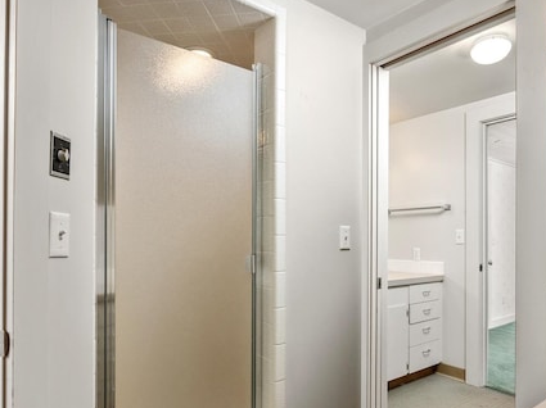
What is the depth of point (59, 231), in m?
0.930
